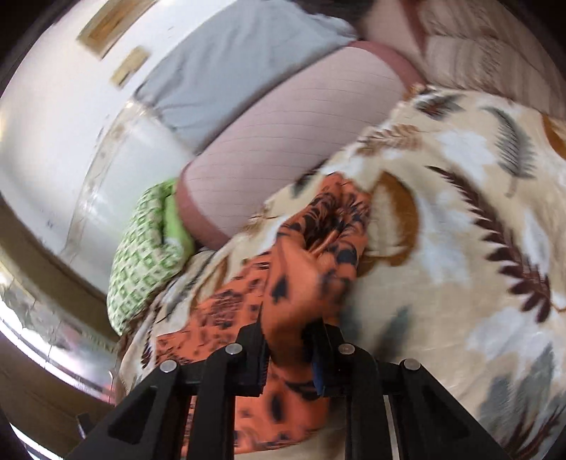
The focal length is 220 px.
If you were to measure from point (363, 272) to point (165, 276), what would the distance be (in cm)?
49.8

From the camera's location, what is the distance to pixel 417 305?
17.4 centimetres

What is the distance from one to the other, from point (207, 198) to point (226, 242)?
0.131 m

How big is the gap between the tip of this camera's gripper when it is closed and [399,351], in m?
0.117

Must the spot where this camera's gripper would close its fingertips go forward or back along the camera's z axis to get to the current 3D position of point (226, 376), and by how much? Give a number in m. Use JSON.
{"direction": "back", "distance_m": 0.067}

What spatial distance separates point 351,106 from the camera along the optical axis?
0.419 metres

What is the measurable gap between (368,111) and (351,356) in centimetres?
53.8

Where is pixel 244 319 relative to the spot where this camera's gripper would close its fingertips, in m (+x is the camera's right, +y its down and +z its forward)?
(-0.059, 0.059, 0.153)

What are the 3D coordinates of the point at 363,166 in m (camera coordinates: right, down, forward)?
(0.129, -0.140, 0.333)

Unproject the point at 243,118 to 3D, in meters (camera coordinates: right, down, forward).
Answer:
(-0.115, -0.348, 0.497)

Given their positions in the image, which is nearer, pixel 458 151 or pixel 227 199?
pixel 458 151

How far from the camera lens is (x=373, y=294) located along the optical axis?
0.705ft

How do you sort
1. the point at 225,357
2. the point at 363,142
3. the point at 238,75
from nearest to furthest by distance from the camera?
the point at 225,357, the point at 363,142, the point at 238,75

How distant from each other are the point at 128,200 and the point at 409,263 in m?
1.008

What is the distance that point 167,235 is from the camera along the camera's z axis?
0.548m

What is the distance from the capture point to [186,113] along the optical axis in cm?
50.4

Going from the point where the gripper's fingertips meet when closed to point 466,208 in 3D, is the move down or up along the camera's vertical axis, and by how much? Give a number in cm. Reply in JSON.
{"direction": "up", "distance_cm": 7.9}

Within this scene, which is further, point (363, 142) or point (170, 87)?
point (170, 87)

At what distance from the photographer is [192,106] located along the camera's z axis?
49.4 cm

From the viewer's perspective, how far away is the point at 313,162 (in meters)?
0.474

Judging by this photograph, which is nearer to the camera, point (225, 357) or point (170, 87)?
point (225, 357)

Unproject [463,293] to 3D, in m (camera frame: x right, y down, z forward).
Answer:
(0.152, 0.038, 0.139)

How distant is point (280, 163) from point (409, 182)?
1.024ft

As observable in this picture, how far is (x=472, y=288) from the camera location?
0.133 m

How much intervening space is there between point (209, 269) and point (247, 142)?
0.323m

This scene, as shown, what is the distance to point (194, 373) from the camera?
6.6 centimetres

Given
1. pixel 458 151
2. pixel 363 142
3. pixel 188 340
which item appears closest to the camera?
pixel 458 151
